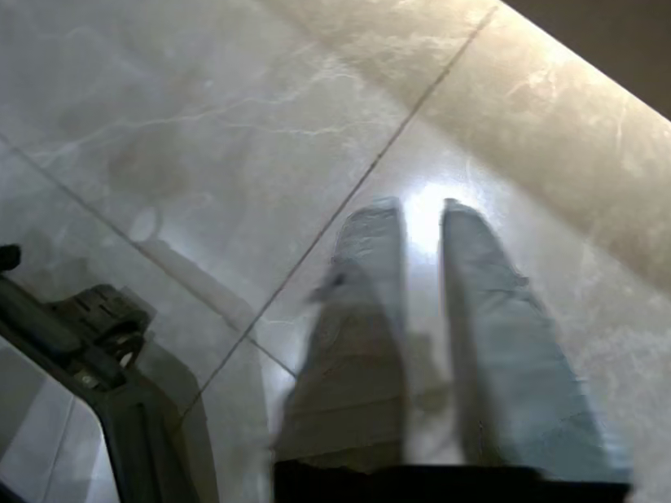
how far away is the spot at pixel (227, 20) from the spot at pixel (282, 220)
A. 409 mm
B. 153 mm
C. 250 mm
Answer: C.
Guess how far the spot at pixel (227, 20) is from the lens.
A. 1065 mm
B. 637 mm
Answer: B.
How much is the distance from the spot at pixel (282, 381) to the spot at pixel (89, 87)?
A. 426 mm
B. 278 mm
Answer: A.
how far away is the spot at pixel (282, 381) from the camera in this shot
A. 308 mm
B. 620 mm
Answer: B.
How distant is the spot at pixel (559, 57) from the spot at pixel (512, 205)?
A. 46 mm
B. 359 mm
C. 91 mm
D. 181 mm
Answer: D.
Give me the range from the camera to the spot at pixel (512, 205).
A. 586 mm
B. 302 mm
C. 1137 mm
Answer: A.
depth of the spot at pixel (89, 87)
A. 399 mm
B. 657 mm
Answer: B.
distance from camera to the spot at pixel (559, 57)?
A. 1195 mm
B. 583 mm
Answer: B.
